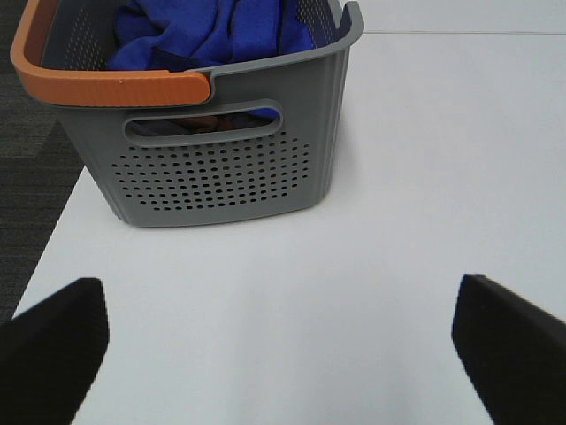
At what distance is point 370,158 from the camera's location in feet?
1.673

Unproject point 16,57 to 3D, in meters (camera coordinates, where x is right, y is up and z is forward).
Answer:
(-0.185, 0.094, 0.307)

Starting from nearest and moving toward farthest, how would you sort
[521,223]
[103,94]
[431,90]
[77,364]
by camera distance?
[77,364], [103,94], [521,223], [431,90]

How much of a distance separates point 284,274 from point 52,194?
129.7 centimetres

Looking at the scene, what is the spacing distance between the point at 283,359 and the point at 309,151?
0.579ft

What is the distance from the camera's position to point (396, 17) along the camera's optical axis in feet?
2.395

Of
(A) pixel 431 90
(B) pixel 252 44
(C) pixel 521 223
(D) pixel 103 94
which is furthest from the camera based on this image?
(A) pixel 431 90

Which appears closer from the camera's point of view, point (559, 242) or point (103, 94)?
point (103, 94)

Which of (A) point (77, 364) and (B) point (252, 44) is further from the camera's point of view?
(B) point (252, 44)

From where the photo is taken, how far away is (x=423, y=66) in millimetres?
631

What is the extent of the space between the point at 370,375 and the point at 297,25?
1.324 feet

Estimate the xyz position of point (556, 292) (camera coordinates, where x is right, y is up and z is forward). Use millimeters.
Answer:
(245, -88, 392)

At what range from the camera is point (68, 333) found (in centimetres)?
9.9

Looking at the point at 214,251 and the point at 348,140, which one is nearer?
the point at 214,251

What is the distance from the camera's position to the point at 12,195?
4.803 ft

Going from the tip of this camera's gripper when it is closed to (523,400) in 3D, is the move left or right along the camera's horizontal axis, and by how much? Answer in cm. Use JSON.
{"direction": "right", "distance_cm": 5.1}

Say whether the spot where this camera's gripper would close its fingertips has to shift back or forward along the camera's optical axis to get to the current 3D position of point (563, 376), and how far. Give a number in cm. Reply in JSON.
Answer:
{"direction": "back", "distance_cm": 4.0}

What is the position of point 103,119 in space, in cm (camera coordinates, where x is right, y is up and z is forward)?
(-13.1, 5.5, 32.4)

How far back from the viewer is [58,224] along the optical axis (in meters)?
0.459

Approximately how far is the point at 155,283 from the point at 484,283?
1.144 ft

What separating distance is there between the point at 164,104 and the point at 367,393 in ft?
0.868

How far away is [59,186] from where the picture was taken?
148.1 cm

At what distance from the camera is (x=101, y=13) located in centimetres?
53.1

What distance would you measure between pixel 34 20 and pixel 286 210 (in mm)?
271

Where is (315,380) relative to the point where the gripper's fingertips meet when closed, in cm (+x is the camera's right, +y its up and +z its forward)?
(2.7, -11.6, 22.7)

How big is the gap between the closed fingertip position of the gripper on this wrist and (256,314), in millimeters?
276

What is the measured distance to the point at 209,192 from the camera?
404mm
